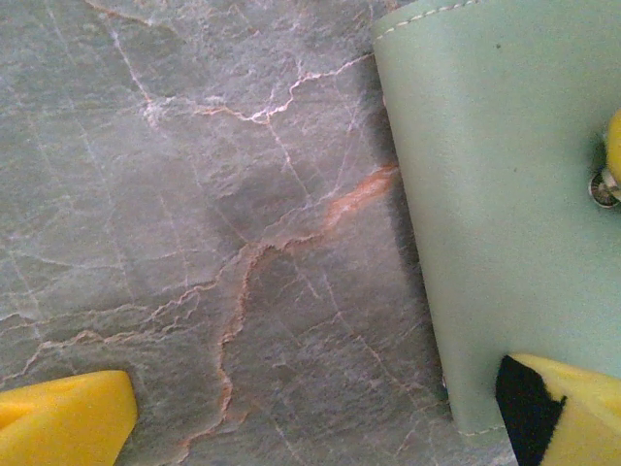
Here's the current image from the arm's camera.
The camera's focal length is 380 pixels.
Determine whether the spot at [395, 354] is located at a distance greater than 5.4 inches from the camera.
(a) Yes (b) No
b
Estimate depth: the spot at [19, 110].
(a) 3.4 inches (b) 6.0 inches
a
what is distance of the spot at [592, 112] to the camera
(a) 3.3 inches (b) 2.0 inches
a
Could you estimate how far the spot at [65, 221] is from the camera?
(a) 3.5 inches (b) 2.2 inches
a
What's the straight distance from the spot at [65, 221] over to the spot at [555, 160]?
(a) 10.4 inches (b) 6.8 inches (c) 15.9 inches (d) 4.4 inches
d
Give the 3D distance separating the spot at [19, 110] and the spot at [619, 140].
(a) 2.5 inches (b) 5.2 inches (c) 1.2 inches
b
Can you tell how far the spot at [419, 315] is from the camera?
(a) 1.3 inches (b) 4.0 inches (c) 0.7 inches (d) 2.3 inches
b
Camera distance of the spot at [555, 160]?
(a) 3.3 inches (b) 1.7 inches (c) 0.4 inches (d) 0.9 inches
a
